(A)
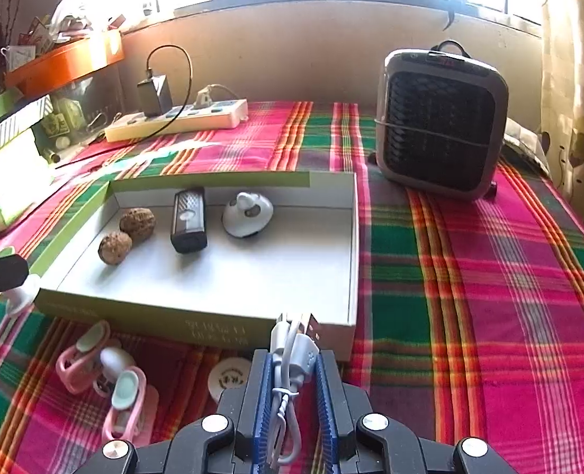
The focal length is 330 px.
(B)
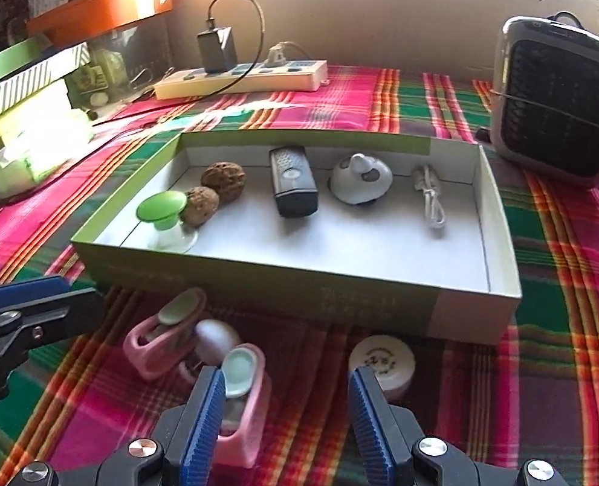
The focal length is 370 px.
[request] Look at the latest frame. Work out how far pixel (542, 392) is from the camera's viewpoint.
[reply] That's 5.4 inches.
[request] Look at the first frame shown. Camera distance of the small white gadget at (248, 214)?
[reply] 9.8 inches or so.
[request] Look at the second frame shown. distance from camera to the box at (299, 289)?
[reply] The box at (299, 289) sits about 6.6 inches away.
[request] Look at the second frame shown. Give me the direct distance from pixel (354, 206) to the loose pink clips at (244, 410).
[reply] That's roughly 6.3 inches.
